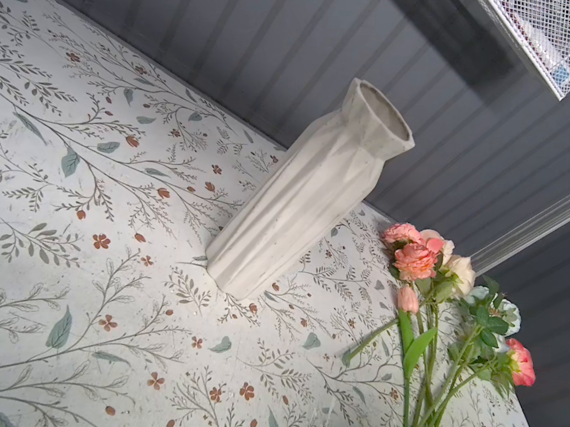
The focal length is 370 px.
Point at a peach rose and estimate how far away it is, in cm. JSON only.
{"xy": [416, 260], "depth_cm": 66.2}
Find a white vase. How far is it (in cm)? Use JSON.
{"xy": [328, 173], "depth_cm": 30.9}
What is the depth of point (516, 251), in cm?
92.3
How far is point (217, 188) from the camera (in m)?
0.507
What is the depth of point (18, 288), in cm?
29.0
